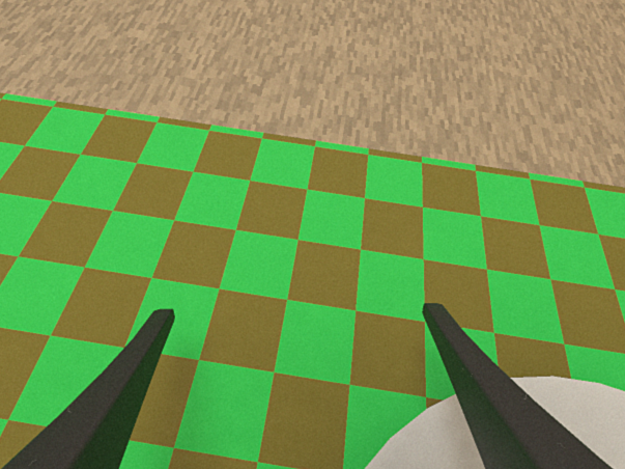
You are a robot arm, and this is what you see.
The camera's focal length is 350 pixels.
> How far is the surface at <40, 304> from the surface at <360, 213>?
123 mm
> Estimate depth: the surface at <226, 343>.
120 mm
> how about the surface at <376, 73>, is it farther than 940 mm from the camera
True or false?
true
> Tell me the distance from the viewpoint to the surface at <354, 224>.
147 mm
